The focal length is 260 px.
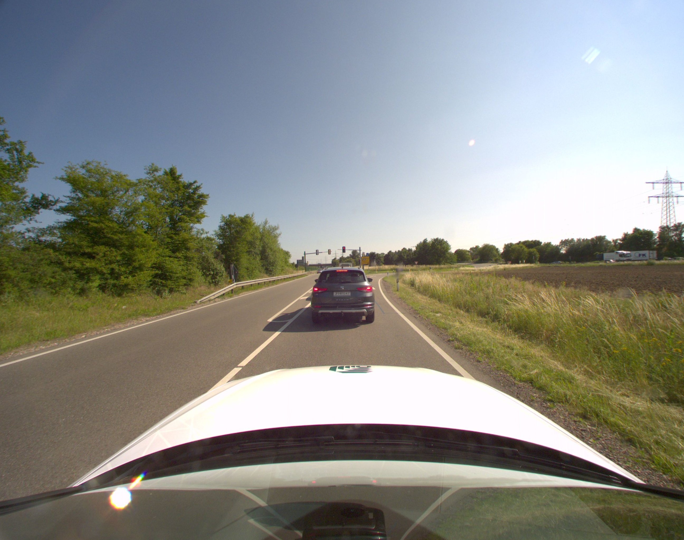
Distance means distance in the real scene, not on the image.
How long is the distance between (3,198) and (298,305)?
1060 cm

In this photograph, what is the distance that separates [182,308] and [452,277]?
51.0 ft

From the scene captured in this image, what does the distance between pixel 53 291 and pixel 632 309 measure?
17072 mm

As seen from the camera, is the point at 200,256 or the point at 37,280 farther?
the point at 200,256

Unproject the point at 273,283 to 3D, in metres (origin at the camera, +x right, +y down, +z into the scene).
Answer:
(-8.03, 1.57, 28.07)

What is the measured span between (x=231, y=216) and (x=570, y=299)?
2511 cm

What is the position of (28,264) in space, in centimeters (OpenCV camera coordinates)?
(-1157, -15, 931)

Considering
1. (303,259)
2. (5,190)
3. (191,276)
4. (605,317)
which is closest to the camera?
(605,317)

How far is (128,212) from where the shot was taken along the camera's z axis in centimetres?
1179

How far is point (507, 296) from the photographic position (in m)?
9.15

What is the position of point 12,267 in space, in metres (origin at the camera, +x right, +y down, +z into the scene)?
(-10.77, -0.03, 8.25)

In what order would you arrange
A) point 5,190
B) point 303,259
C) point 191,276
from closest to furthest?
1. point 5,190
2. point 191,276
3. point 303,259

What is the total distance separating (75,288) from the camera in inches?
390

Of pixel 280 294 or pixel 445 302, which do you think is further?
pixel 280 294

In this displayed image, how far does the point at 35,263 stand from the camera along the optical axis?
29.6 ft

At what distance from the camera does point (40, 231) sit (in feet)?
34.2

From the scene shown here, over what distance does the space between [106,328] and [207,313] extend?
2.81m

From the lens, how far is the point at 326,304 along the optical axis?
678cm

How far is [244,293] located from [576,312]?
1678 cm

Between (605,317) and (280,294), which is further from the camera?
(280,294)

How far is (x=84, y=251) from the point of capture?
10.5 meters

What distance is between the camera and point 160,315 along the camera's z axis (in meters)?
9.43

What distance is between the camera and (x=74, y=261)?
10366 millimetres
